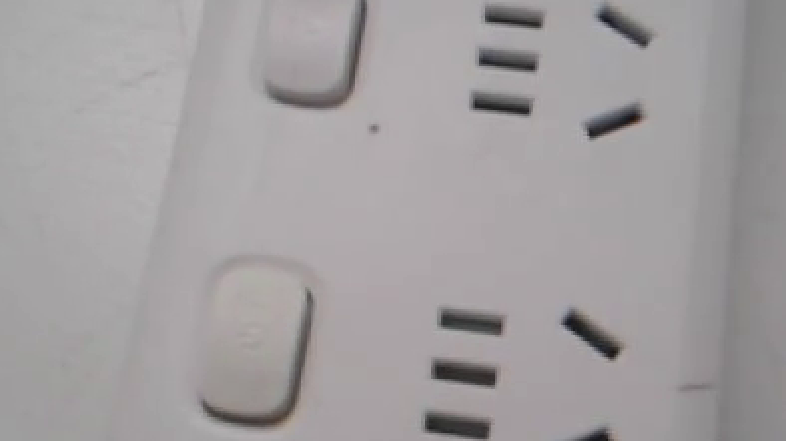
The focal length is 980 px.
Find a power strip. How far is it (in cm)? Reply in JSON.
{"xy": [413, 434], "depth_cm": 10.4}
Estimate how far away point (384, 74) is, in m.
0.118
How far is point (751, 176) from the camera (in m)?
0.154
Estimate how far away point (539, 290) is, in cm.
10.9
